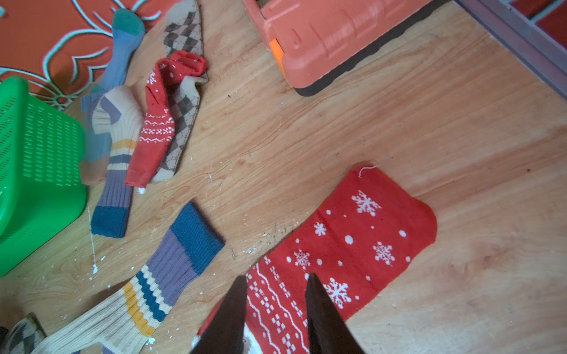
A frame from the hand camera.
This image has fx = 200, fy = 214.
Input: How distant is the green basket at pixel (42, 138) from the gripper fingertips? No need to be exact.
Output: ~45 cm
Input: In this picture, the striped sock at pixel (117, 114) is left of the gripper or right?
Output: Left
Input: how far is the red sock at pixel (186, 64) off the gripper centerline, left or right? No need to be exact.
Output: 14 cm to the left
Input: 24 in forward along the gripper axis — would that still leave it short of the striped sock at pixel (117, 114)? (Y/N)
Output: N
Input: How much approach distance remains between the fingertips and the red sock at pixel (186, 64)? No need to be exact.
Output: ~26 cm
